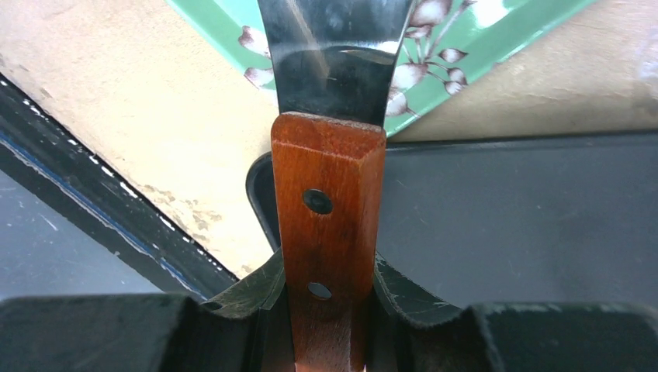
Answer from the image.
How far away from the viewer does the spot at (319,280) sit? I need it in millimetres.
89 millimetres

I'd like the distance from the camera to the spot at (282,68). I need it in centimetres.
7.1 centimetres

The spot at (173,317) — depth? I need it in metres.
0.033 metres

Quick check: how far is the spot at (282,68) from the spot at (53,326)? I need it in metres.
0.057 metres

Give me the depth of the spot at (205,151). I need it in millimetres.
254 millimetres

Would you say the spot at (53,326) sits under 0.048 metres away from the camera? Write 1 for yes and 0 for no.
1

